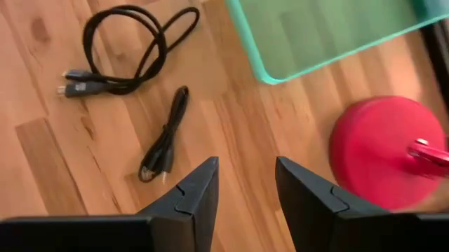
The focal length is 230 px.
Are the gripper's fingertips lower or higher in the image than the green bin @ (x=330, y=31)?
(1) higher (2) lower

(2) lower

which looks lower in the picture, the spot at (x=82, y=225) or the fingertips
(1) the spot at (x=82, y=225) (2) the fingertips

(1) the spot at (x=82, y=225)

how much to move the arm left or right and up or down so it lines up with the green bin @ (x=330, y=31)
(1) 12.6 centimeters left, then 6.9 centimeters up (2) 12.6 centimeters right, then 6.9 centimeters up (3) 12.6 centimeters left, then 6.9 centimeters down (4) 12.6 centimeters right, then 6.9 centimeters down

(2) 12.6 centimeters right, then 6.9 centimeters up

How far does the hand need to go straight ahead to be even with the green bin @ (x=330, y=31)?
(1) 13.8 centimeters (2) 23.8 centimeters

(2) 23.8 centimeters

